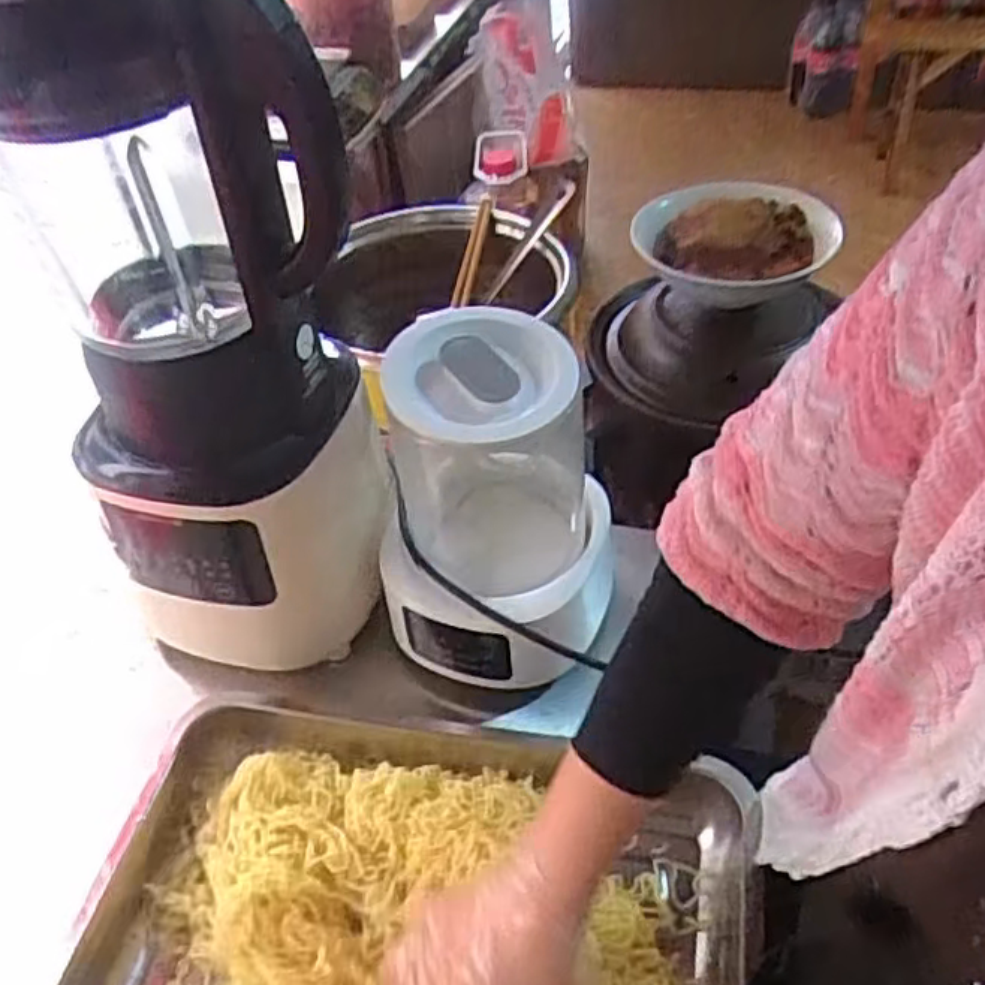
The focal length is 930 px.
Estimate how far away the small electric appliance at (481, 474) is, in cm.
63.9
